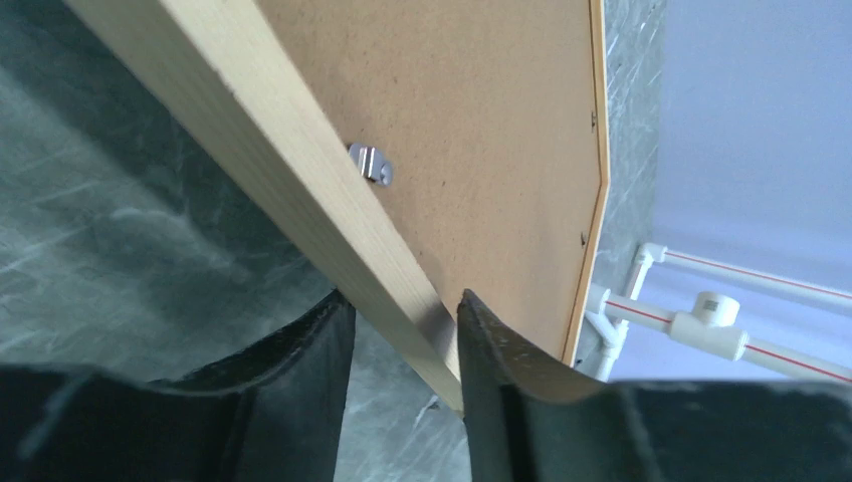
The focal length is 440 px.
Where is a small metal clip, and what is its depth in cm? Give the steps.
Position in the image: (374, 166)
Endpoints: (355, 143), (388, 184)
Apparent span = sqrt((388 - 355)**2 + (184 - 143)**2) = 53 px
Physical span ~ 1.7 cm
Depth = focal length * physical span / apparent span = 440 * 1.7 / 53 = 14.1 cm
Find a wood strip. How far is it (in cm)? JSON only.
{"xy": [199, 49], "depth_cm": 6.2}
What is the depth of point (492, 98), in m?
0.210
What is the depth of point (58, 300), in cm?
13.1
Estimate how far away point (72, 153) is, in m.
0.124
